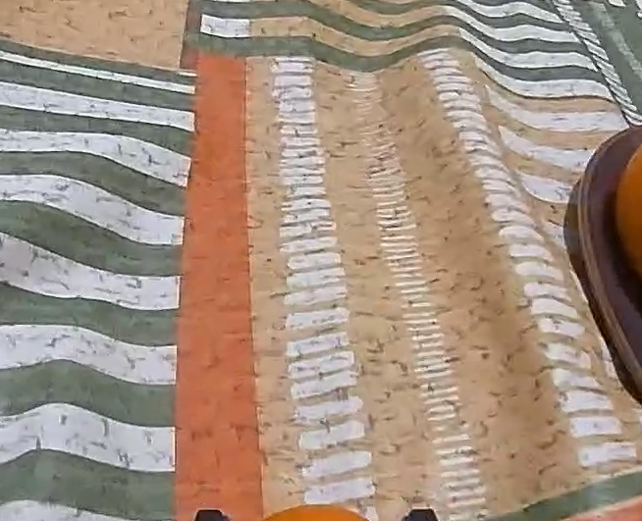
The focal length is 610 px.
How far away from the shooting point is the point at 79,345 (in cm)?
14.3

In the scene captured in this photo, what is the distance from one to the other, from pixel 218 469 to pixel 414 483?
1.81 inches

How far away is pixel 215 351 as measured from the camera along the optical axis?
156 mm

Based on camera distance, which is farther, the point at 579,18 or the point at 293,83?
the point at 579,18

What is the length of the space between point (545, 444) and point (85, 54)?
204mm

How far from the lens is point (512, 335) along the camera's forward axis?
148 mm

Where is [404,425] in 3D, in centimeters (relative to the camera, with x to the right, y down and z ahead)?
(2.1, 4.0, 14.2)

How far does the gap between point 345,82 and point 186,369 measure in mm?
146

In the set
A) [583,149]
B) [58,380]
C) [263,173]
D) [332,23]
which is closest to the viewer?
[58,380]

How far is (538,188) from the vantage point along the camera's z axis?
19.8cm

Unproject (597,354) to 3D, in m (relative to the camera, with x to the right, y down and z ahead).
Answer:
(0.073, 0.022, 0.146)

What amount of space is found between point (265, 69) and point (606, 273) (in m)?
0.152

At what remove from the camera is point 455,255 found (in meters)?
0.174

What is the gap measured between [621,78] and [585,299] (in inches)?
7.23

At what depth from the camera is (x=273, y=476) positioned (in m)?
0.133

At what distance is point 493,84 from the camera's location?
241 mm

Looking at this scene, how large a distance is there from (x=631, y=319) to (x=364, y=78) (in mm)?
149

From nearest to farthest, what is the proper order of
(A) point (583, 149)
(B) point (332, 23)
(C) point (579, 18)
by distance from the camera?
(A) point (583, 149) → (B) point (332, 23) → (C) point (579, 18)

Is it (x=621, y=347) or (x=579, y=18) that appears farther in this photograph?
(x=579, y=18)

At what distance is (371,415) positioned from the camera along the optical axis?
14.4 centimetres

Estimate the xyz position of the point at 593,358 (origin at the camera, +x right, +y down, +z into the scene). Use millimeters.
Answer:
(71, 23, 144)

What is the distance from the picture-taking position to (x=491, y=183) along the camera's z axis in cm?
18.2

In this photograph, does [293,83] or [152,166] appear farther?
[293,83]
